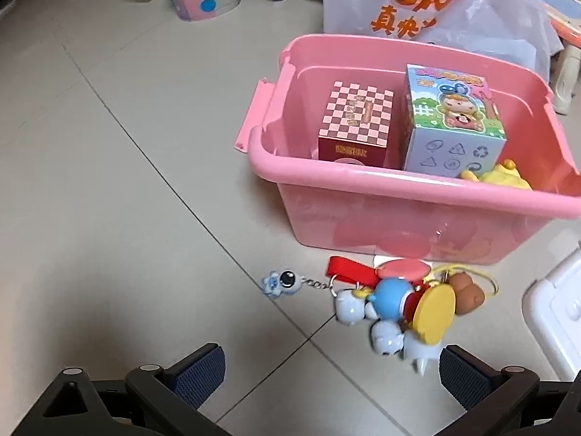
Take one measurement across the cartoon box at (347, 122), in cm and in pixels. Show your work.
Physical size ≈ 6.2 cm
Opposite edges: (322, 119), (389, 129)
Size in the image = sqrt((389 - 322)^2 + (129 - 119)^2) = 68 px
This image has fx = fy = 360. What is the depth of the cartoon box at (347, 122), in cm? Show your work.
Distance = focal length * physical size / size in the image = 360 * 6.2 / 68 = 32.8 cm
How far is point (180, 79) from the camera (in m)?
0.519
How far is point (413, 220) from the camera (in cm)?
29.4
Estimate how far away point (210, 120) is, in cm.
46.9
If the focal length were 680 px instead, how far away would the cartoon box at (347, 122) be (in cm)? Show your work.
Distance = focal length * physical size / size in the image = 680 * 6.2 / 68 = 62.0 cm
